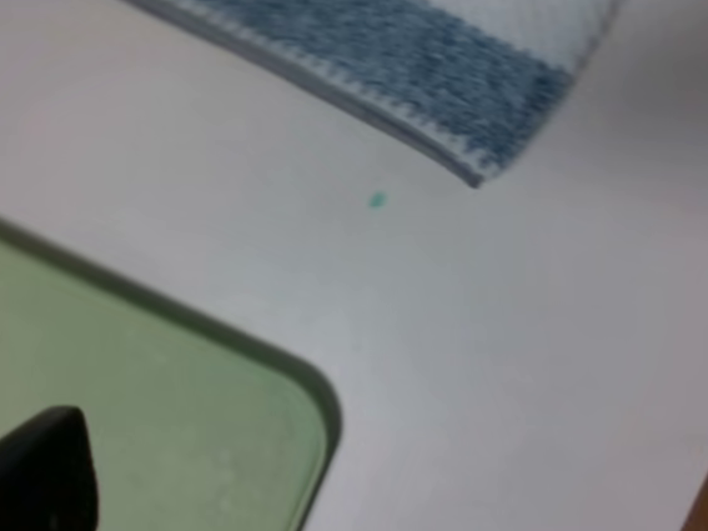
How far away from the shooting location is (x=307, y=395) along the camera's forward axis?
0.367 metres

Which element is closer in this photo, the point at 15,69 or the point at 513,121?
the point at 513,121

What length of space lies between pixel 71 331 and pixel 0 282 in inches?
1.75

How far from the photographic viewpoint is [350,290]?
1.178 ft

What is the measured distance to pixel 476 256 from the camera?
34.6 centimetres

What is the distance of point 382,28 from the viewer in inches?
13.34

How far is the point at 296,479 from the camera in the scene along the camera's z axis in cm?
37.2

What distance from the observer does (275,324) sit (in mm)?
368

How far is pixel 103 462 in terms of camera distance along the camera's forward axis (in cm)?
39.0

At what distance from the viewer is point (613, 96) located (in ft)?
1.078

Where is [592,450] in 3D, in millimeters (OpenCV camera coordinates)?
(108, 84, 346)

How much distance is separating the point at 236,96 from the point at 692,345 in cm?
23.5

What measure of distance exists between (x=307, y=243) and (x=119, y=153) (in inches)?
4.06

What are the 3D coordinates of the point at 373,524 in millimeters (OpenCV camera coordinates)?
(10, 125, 369)

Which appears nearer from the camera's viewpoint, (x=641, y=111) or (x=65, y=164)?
(x=641, y=111)

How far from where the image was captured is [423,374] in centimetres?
35.7

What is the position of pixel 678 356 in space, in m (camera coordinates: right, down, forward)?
(0.143, 0.040, 0.335)

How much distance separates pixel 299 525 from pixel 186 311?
11.8 cm

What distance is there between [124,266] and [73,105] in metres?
0.082

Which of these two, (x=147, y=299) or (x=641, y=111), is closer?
(x=641, y=111)

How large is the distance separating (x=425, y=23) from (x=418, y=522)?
0.760 feet
